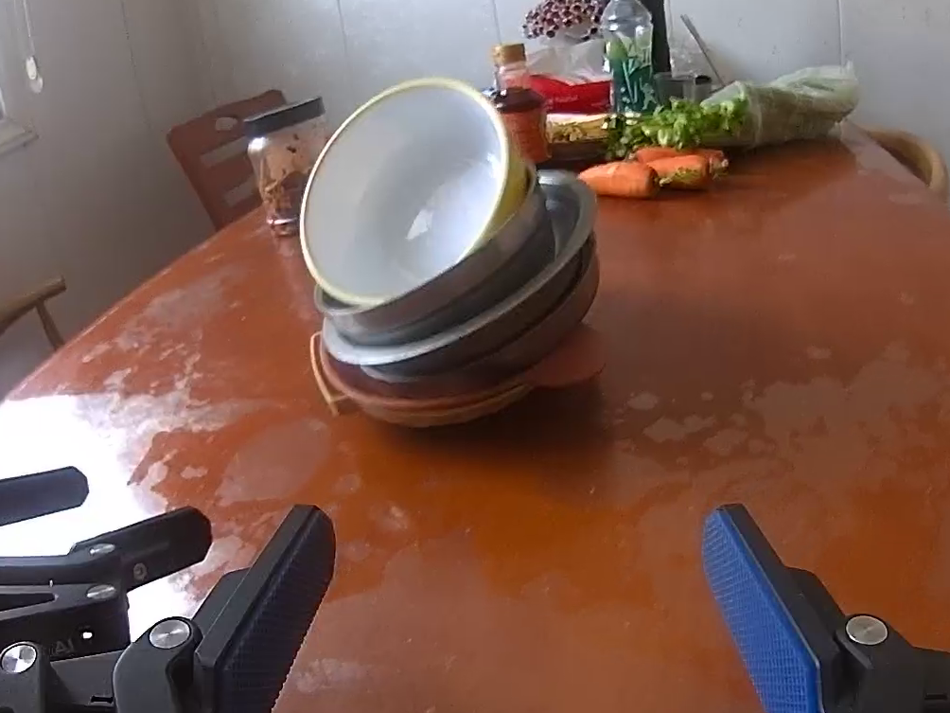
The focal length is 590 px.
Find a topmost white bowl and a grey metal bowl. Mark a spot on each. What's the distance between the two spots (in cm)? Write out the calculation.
Topmost white bowl: pixel (411, 185), depth: about 29.2 cm
Grey metal bowl: pixel (521, 244), depth: about 23.1 cm
Difference across the image: about 7.3 cm
Depth difference = 29.2 - 23.1 = 6.1 cm
Total distance = sqrt(difference across the image^2 + depth difference^2) = sqrt(7.3^2 + 6.1^2) = 9.5 cm
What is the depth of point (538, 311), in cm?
23.6
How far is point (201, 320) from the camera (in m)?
0.440
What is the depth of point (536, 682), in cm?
16.1
